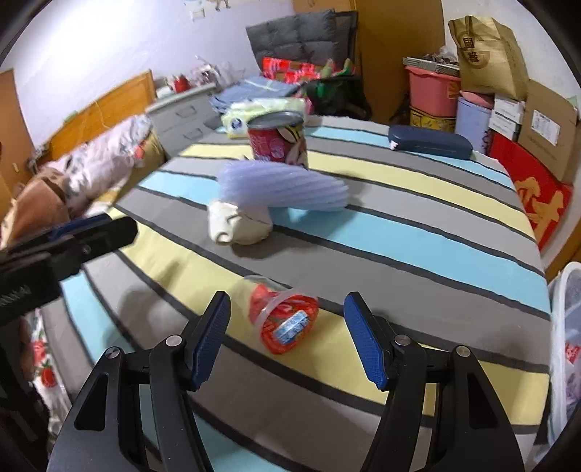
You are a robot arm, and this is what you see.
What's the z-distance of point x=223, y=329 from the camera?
10.1 cm
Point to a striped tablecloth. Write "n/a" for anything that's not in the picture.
x=417, y=224
